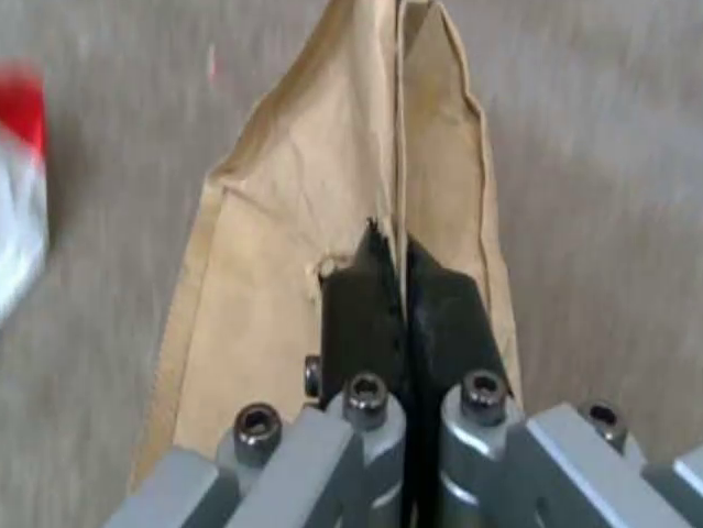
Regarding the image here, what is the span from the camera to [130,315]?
0.196 metres

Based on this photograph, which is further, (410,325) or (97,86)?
(97,86)

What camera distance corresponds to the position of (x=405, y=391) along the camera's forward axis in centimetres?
10.1

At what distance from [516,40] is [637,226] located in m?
0.094

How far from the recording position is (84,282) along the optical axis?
201 millimetres

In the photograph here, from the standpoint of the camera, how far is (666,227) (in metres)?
0.224

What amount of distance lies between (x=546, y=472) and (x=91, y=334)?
0.550 ft

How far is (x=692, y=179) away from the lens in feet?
0.774

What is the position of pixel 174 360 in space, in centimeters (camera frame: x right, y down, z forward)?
(-6.0, 2.5, 18.2)

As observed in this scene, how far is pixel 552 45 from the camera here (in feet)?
0.891

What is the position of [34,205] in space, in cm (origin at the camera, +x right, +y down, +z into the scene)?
(-12.4, -1.7, 20.7)

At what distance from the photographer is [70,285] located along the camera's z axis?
0.657 ft

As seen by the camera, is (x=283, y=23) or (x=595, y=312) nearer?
(x=595, y=312)

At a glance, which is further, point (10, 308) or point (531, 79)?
point (531, 79)

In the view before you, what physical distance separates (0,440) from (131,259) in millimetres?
63

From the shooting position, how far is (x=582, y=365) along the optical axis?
0.637ft

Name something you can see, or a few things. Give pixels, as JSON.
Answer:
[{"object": "crumpled brown paper", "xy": [340, 182]}]

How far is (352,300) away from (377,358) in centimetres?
1.6
